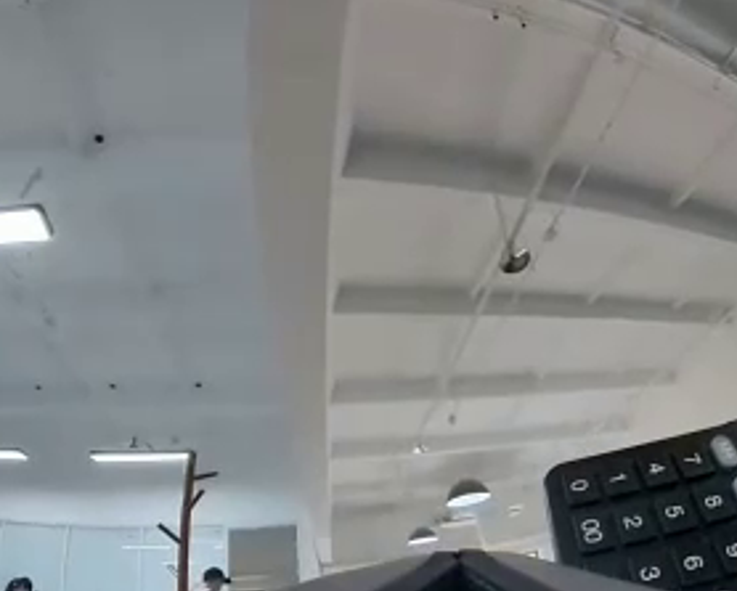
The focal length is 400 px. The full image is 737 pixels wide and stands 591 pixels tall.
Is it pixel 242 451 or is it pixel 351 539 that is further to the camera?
pixel 351 539

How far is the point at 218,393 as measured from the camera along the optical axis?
15.790 feet

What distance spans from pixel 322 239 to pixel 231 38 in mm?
1704

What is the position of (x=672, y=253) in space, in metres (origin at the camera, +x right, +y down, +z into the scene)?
(3.112, -0.554, 3.448)

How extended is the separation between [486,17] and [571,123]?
0.982 m

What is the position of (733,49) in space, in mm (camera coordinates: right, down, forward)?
(2099, -1657, 1681)

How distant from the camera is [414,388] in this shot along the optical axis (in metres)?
4.909

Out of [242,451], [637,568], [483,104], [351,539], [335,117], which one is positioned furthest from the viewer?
[351,539]

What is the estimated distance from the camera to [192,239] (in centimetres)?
318.5

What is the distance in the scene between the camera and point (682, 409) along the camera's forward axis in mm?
4992

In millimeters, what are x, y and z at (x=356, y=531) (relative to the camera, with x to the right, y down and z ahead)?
(-367, 4318, 6668)

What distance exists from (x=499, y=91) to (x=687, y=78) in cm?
122.5

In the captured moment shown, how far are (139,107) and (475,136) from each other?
2.147 m

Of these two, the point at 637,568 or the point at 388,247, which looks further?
the point at 388,247

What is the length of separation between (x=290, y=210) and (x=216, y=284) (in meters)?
2.685

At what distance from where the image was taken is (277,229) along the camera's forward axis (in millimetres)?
1176

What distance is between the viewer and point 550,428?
600.0cm

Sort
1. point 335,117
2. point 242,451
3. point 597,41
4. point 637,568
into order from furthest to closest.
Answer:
point 242,451
point 597,41
point 335,117
point 637,568

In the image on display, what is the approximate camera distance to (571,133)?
99.73 inches

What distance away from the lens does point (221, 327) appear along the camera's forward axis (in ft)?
13.003

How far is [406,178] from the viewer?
265.4 centimetres

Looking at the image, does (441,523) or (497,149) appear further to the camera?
(441,523)

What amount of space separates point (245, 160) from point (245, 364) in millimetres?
2428
